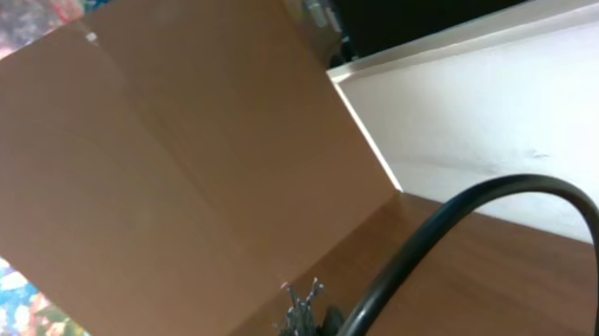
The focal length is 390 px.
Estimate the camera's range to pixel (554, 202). It's roughly 60.3cm from the lens.
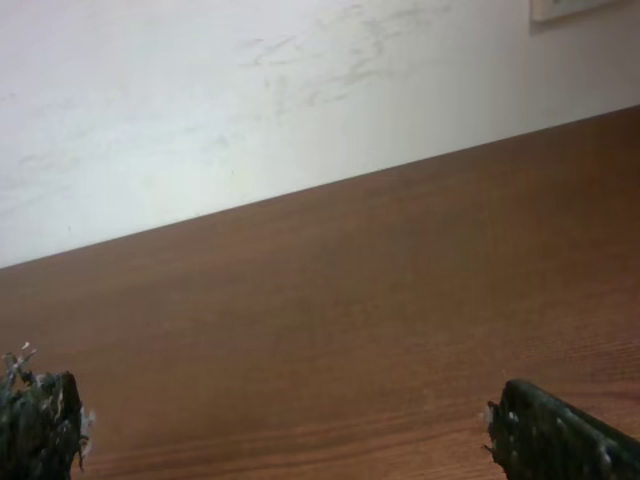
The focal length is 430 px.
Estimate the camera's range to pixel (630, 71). It's roughly 59.5cm from the lens.
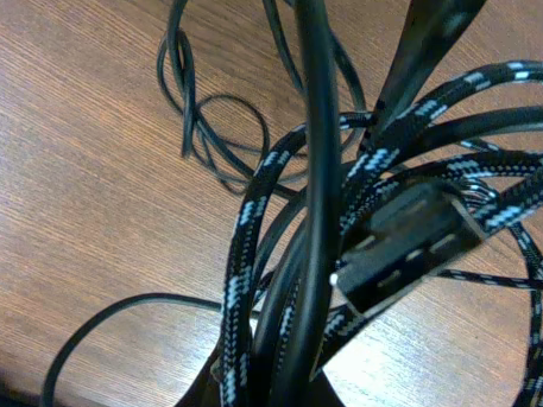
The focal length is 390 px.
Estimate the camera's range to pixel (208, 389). It's roughly 6.2cm from the lens.
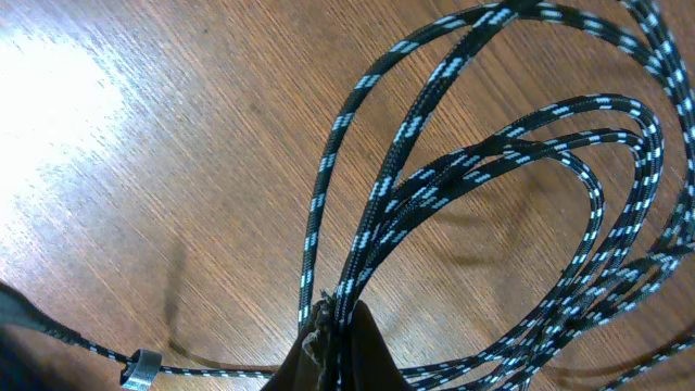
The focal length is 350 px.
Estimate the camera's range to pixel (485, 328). It's roughly 20.1cm from the lens.
